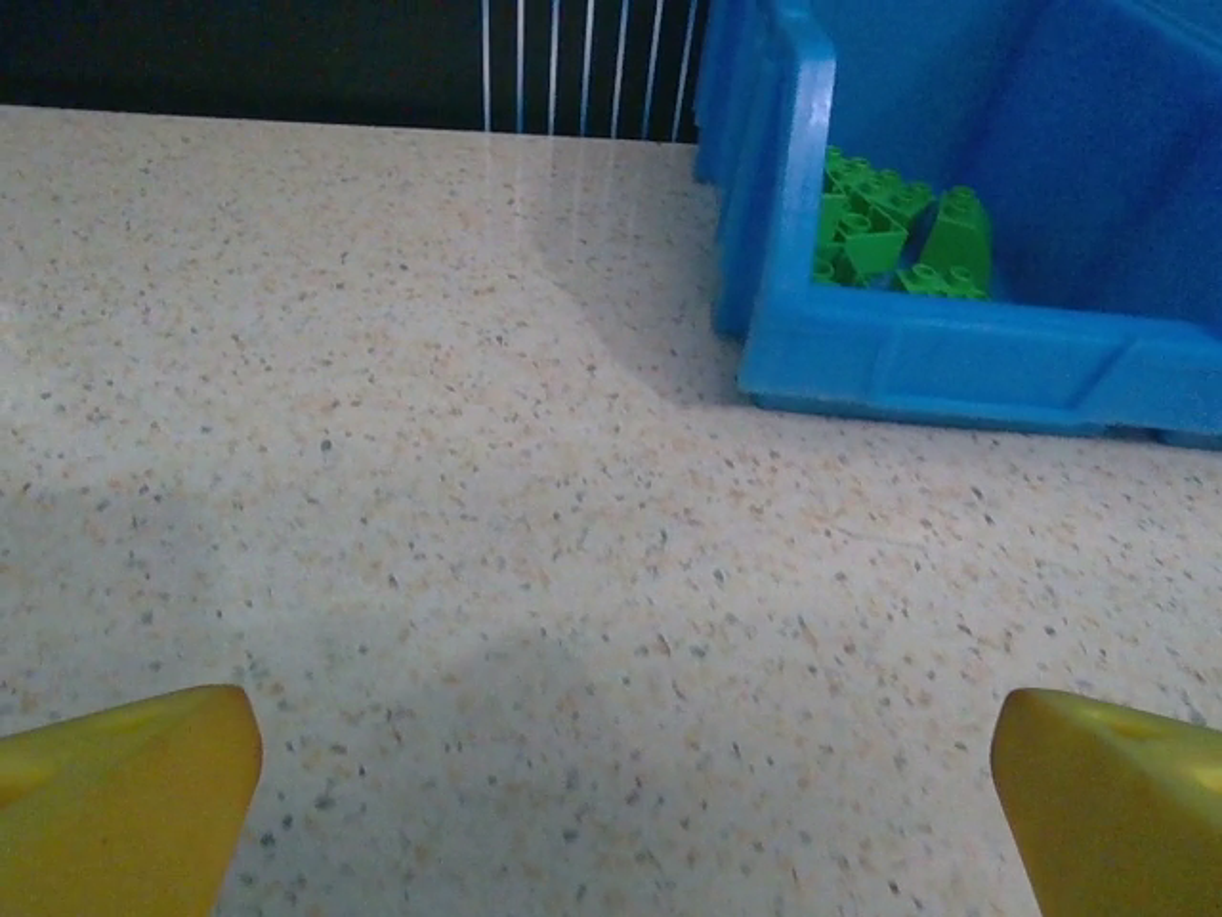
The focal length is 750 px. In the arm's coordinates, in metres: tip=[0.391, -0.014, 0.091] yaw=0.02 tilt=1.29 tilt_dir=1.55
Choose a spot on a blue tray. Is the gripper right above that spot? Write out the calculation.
Blue tray: at (1075, 109)
Where the gripper would land: below the image
Error right in the image ~ 0.181 m
Error up in the image ~ 0.265 m
Image right, in the arm's axes = (cos(yaw), sin(yaw)) = (cos(0.02), sin(0.02)) = (1.000, 0.020)
Image up, in the arm's axes = (-sin(yaw), cos(yaw)) = (-0.020, 1.000)
Move = error right * image right + error up * image up = 0.181 * (1.000, 0.020) + 0.265 * (-0.020, 1.000) = (0.176, 0.269) m
Target = tip + move = (0.391, -0.014) + (0.176, 0.269) = (0.567, 0.255) m
Distance to move = sqrt(0.176**2 + 0.269**2) = 0.321 m
Lined up (within 0.02 m)? 0.321 >= 0.02, so no
